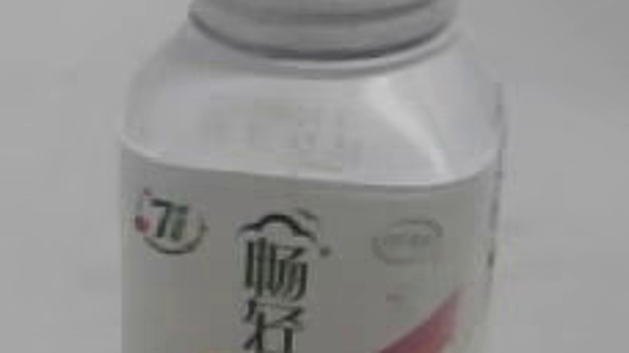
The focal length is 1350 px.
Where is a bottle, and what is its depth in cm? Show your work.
Location: (315, 122)
Endpoints: (125, 227), (491, 258)
Apparent span = sqrt((491 - 125)^2 + (258 - 227)^2) = 367 px
True span: about 5.6 cm
Depth = focal length * true span / apparent span = 1350 * 5.6 / 367 = 20.6 cm
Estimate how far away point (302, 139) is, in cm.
19.3
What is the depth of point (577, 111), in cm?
42.1
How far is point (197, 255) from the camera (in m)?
0.20
